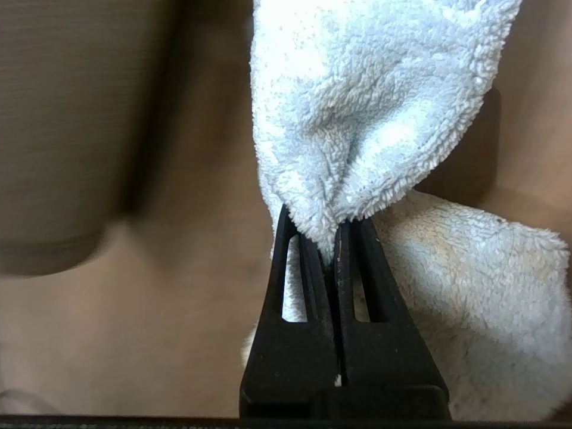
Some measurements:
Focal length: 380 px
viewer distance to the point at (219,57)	8 inches
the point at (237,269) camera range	10 inches
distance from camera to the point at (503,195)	5 inches
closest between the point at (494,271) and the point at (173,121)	The point at (494,271)
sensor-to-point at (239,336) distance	11 inches
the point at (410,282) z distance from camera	5 inches
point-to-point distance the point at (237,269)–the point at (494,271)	6 inches
